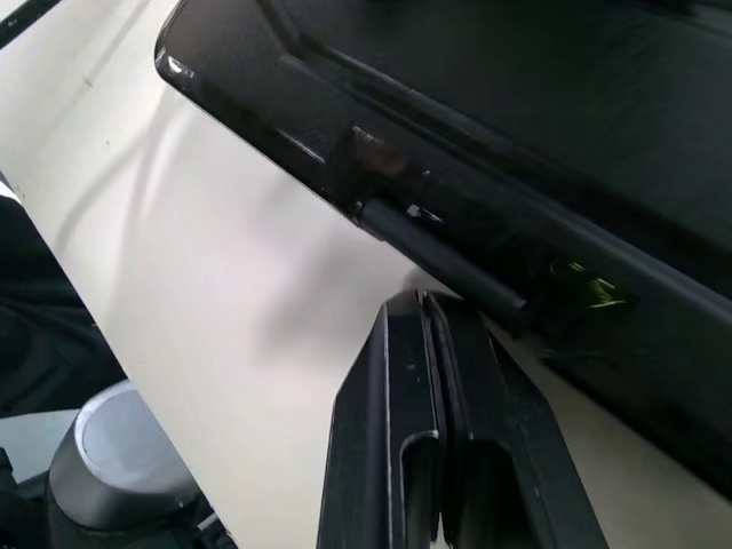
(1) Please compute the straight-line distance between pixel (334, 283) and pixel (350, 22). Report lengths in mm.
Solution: roughly 58 millimetres
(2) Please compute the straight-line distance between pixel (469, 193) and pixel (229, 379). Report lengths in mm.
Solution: roughly 84 millimetres
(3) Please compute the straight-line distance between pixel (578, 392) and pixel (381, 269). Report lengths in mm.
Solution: roughly 50 millimetres
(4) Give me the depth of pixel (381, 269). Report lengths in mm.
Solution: 109 millimetres.
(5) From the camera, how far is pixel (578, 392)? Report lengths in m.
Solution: Roughly 0.078 metres.
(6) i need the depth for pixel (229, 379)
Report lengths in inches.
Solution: About 4.9 inches.
